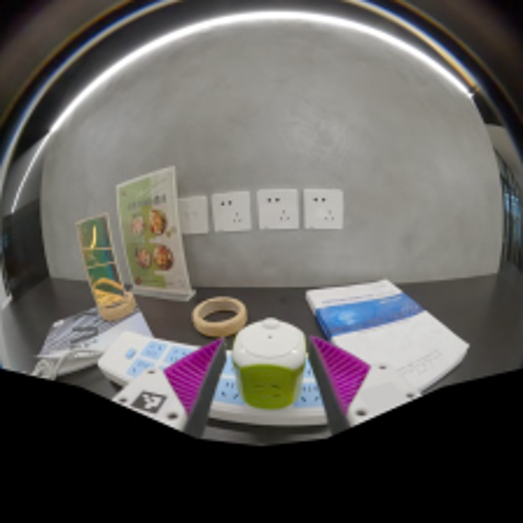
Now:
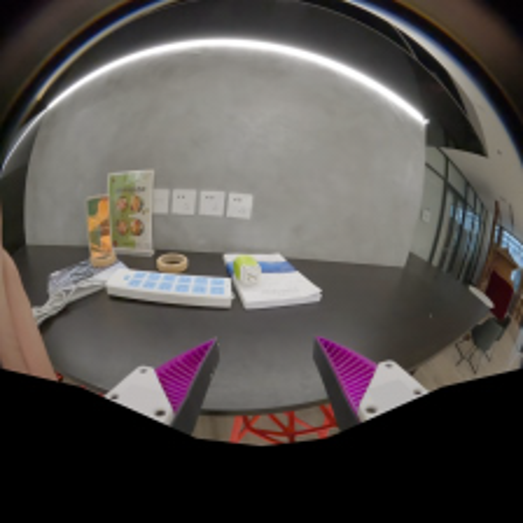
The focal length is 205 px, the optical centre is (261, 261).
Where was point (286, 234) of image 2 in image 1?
[394, 248]
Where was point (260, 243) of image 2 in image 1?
[359, 267]
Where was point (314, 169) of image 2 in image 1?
[413, 147]
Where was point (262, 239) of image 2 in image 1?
[362, 259]
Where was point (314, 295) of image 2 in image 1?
[463, 356]
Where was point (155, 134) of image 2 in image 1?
[174, 121]
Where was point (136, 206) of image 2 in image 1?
[157, 226]
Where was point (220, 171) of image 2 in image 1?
[284, 156]
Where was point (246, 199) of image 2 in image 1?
[333, 198]
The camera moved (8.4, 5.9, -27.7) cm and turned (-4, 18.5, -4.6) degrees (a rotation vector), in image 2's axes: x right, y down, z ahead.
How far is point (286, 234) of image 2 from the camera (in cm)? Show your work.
Match in image 1: (394, 248)
Lens distortion: too large to triangulate
Depth by eye ≈ 78.7 cm
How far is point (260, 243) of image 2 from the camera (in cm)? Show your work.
Match in image 1: (359, 267)
Lens distortion: too large to triangulate
Depth by eye ≈ 78.4 cm
